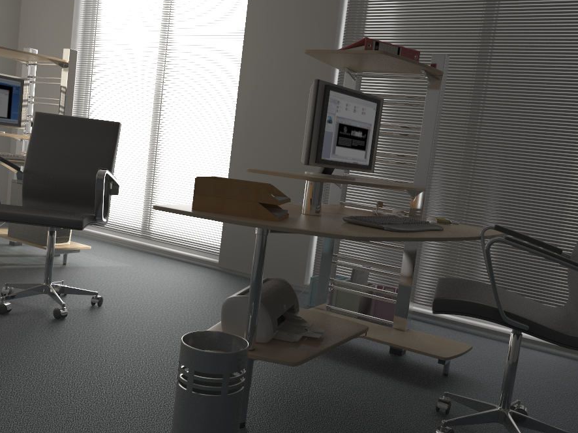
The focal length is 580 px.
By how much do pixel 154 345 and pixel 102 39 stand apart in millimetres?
3828

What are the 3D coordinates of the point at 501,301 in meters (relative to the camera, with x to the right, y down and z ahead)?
(0.76, 0.30, 2.06)

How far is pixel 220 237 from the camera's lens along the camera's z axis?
4.90m

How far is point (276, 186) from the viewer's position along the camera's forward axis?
4399 millimetres

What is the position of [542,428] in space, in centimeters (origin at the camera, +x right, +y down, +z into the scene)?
(93, 78, 213)

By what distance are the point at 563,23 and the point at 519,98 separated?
489 mm

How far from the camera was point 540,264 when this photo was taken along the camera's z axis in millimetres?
3545

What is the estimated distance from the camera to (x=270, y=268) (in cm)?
444

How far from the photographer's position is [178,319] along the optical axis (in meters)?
3.20

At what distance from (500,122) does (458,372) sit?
1.64m

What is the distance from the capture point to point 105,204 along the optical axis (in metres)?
3.32

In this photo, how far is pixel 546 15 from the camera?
3.50 meters

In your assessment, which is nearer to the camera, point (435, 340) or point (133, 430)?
point (133, 430)

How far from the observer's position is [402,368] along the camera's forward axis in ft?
9.33

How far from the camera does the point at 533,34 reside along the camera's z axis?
3540mm

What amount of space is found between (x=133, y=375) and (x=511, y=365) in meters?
1.47

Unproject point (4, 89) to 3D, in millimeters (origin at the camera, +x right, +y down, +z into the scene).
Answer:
(-2032, -905, 4135)

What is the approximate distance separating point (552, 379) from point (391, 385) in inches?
38.1

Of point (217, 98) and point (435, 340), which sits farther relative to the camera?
point (217, 98)

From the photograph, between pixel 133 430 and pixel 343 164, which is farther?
pixel 343 164

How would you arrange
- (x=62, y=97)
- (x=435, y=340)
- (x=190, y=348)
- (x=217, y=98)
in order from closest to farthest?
(x=190, y=348)
(x=435, y=340)
(x=62, y=97)
(x=217, y=98)

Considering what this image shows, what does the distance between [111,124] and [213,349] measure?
1939 millimetres

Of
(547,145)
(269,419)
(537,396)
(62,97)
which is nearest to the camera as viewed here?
(269,419)
